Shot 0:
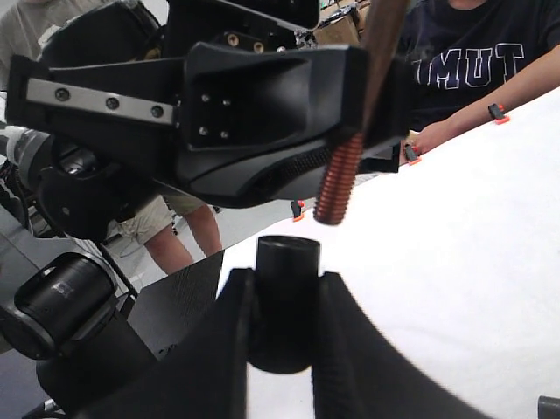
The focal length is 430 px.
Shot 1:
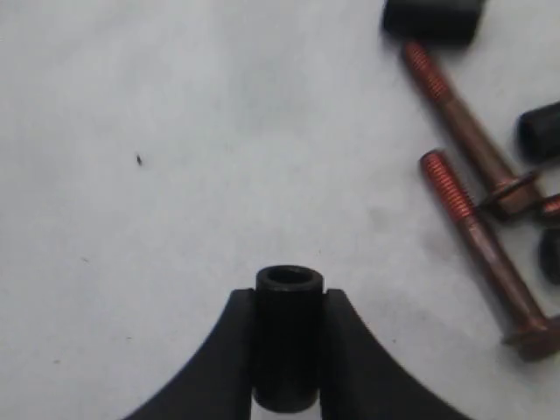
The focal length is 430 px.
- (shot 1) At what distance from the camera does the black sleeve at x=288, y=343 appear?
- The distance between the camera and the black sleeve at x=288, y=343 comes out to 105 millimeters.
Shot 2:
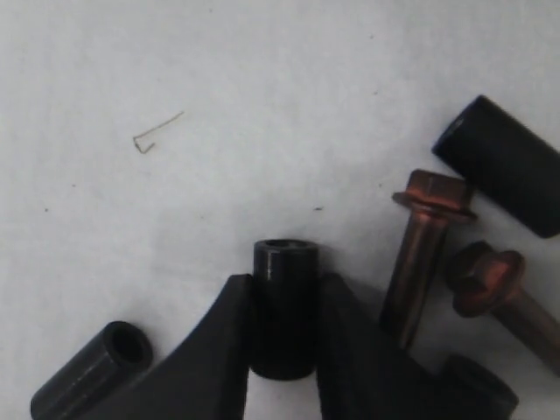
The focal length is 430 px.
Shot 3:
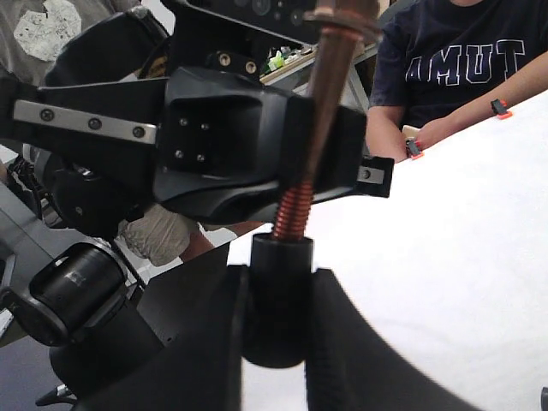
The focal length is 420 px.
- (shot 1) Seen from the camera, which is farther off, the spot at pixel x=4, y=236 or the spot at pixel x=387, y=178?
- As for the spot at pixel x=4, y=236 and the spot at pixel x=387, y=178, the farther away is the spot at pixel x=4, y=236.
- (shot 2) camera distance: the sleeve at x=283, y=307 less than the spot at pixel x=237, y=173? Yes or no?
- Yes.
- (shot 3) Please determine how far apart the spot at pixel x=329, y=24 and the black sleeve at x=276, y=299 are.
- The real-world distance between the spot at pixel x=329, y=24 and the black sleeve at x=276, y=299 is approximately 68 millimeters.
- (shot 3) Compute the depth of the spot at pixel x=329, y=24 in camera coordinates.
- The camera sees the spot at pixel x=329, y=24 at a depth of 94 millimeters.
